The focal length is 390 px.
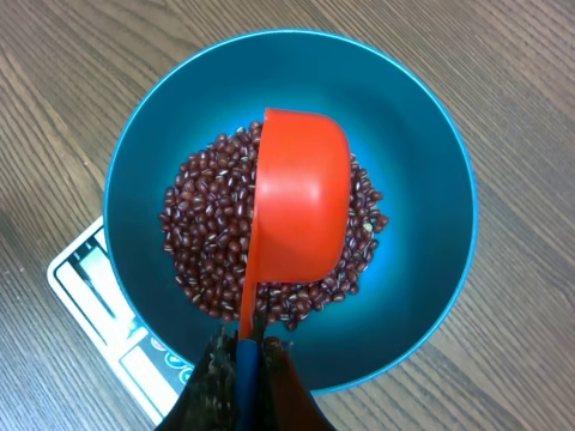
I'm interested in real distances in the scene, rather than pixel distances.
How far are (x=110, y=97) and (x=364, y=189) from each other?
201 mm

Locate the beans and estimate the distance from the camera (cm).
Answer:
(206,228), 21.2 cm

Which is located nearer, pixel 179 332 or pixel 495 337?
pixel 179 332

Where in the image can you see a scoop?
[295,196]

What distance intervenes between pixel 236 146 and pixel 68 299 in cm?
15.1

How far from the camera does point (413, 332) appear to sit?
0.576 ft

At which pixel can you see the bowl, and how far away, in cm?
(440, 168), 19.6 cm

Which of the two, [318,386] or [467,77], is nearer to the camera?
[318,386]

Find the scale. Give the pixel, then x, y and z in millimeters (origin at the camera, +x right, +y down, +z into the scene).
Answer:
(98, 287), at (-124, 48, 246)

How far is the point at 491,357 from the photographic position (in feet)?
0.893

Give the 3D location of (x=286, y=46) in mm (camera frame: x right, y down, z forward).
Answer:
(-1, -85, 195)

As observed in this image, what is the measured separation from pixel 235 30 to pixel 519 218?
0.253 m

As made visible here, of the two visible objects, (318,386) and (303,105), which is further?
(303,105)

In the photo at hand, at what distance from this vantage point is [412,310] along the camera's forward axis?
0.189 metres

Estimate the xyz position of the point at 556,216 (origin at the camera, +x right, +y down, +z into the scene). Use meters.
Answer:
(0.191, 0.000, 0.291)

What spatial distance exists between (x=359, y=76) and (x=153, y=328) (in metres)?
0.158

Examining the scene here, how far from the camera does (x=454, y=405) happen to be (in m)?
0.265

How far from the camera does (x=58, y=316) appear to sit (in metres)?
0.258

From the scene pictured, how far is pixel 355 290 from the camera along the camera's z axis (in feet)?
0.744

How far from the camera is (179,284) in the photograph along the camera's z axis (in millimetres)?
209

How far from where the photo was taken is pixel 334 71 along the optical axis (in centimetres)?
20.6
